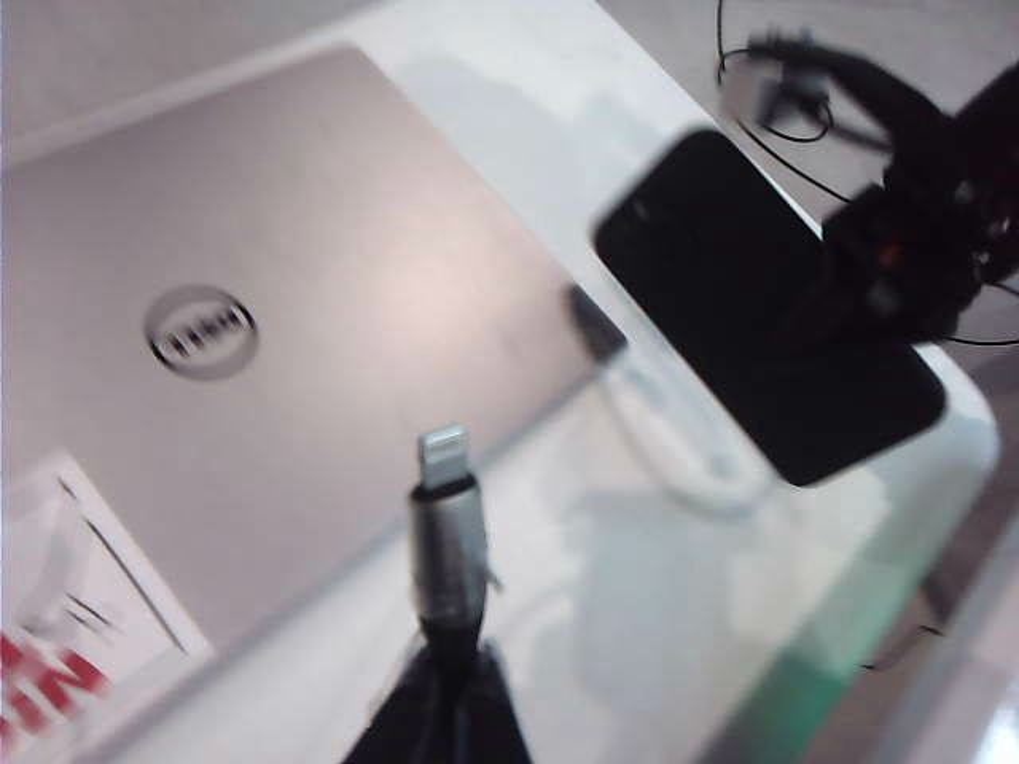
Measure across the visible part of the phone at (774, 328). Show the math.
True span ≈ 15.7 cm
Opposite edges: (645, 178), (880, 450)
Apparent span = √((880 − 645)² + (450 − 178)²) = 359 px
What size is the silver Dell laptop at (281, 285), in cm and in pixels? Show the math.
True span ≈ 22.7 cm
Opposite edges: (68, 452), (454, 152)
Apparent span = √((454 − 68)² + (452 − 152)²) = 489 px
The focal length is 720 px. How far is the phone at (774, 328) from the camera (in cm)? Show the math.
Depth = focal length × true span / apparent span = 720 × 15.7 / 359 = 31.5 cm
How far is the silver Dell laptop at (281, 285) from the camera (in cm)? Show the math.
Depth = focal length × true span / apparent span = 720 × 22.7 / 489 = 33.4 cm
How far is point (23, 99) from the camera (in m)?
1.11
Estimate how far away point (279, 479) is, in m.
0.28
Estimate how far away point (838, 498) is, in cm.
38.7
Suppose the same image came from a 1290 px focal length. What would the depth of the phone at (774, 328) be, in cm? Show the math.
Depth = focal length × true span / apparent span = 1290 × 15.7 / 359 = 56.4 cm
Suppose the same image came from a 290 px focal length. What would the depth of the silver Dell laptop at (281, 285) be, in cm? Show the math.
Depth = focal length × true span / apparent span = 290 × 22.7 / 489 = 13.5 cm
